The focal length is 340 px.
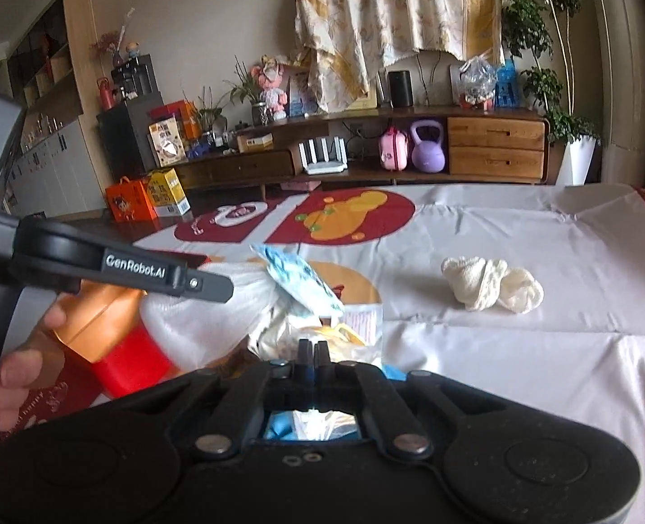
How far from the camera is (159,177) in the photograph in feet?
6.589

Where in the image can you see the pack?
(213,318)

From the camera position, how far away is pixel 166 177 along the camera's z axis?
199.8 cm

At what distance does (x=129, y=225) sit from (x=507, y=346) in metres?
2.560

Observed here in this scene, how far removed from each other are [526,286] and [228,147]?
2050 mm

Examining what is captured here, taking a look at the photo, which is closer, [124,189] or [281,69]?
[281,69]

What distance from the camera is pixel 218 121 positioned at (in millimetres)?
2168

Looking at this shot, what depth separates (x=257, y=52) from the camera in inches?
71.34

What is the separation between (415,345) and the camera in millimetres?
279

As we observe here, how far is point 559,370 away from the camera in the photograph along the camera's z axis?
221 millimetres

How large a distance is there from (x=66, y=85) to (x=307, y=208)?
3221 millimetres

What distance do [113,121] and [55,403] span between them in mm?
2482

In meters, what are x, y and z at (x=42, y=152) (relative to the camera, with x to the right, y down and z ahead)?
(-2.993, -1.200, 2.522)

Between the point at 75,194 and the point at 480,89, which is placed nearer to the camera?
the point at 480,89

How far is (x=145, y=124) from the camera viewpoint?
2.083 meters

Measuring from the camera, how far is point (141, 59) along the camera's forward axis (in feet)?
6.437

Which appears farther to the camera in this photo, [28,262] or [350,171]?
[350,171]

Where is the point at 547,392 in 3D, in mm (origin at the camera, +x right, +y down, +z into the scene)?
(181, 103, 209)
